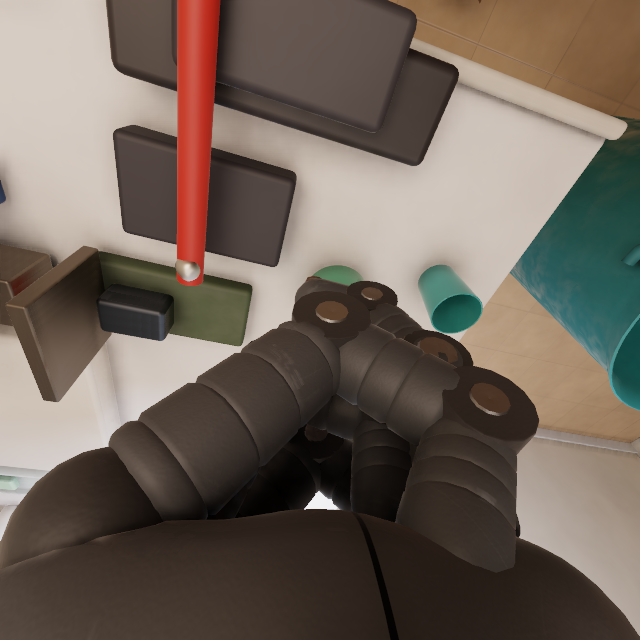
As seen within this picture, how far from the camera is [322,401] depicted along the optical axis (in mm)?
61

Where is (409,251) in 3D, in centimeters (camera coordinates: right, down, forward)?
(13.4, -10.3, 47.4)

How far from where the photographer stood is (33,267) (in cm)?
43.0

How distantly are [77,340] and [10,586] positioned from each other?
497 mm

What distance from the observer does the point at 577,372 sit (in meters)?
2.054

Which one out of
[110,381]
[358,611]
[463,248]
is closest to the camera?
[358,611]

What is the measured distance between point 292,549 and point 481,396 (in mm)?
39

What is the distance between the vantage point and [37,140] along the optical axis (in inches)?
14.86

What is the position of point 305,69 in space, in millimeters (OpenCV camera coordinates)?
(-13, -220, 278)

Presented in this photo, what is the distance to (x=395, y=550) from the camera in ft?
0.112

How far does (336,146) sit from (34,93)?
34.0 centimetres

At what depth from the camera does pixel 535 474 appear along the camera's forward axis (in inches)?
82.49

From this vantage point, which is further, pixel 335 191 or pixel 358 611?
pixel 335 191

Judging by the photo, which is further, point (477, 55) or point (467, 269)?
point (477, 55)

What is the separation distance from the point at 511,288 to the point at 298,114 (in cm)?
167.8

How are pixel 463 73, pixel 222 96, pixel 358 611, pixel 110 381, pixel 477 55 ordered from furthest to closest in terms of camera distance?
pixel 477 55, pixel 110 381, pixel 463 73, pixel 222 96, pixel 358 611

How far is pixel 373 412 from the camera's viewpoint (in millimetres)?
62

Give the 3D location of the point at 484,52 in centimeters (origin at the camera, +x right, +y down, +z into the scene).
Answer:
(55.4, -90.1, 106.4)

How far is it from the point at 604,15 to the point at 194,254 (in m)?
1.537

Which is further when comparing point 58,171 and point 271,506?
point 58,171

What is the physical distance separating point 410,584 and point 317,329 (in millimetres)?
41

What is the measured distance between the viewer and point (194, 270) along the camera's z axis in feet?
1.165

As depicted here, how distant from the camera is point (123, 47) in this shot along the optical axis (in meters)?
0.282
